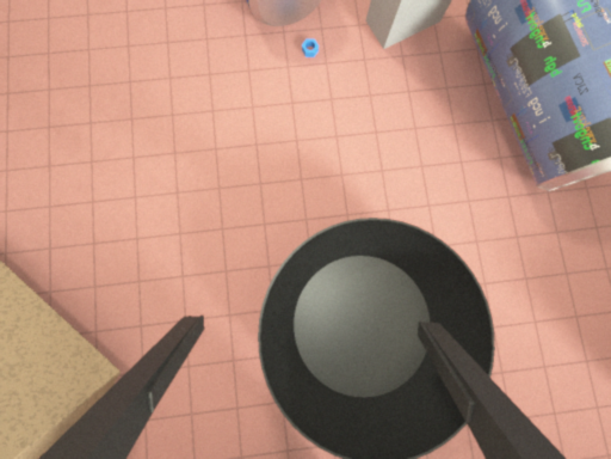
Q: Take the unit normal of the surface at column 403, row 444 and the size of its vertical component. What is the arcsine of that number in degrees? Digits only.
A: 17
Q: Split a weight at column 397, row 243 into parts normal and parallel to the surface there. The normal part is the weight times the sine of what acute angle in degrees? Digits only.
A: 25
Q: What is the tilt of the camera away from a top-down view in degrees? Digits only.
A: 9
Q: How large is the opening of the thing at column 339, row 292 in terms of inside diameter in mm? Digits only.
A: 108
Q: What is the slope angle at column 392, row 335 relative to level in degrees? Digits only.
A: 0
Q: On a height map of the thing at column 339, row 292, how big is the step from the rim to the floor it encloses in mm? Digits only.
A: 36
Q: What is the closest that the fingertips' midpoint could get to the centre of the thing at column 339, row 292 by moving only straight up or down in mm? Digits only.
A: 33
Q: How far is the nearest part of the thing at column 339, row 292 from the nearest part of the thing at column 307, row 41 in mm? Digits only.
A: 121
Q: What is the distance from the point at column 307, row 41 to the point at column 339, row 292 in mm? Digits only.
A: 160
